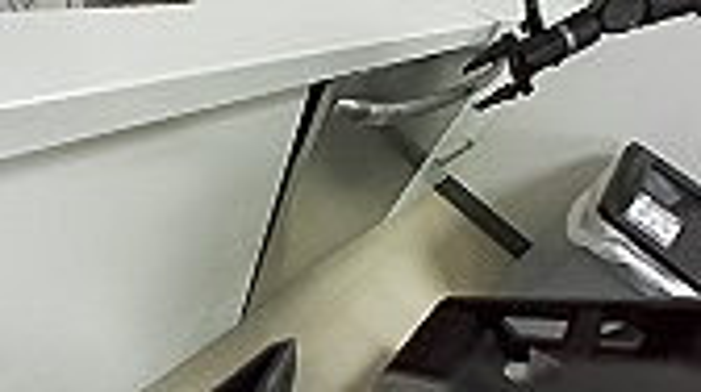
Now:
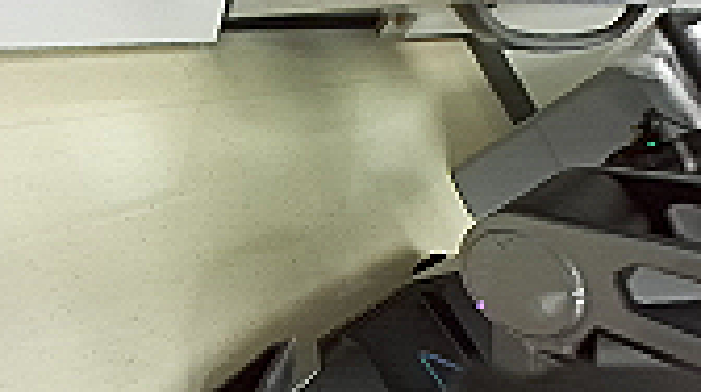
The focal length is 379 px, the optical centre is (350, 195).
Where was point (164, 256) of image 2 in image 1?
out of view
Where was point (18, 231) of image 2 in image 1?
out of view
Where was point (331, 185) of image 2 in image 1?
[304, 321]
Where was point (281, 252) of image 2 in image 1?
out of view
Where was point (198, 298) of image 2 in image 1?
out of view
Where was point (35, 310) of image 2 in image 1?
out of view
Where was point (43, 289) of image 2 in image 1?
out of view
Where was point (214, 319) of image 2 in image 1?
out of view
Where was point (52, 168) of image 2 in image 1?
out of view
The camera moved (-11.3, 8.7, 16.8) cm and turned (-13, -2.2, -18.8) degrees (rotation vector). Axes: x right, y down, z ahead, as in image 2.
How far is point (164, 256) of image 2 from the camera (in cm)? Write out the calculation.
In image 1: out of view, so can't triangulate
Depth ≈ 76.2 cm
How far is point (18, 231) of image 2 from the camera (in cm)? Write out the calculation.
In image 1: out of view, so can't triangulate
Depth ≈ 66.8 cm
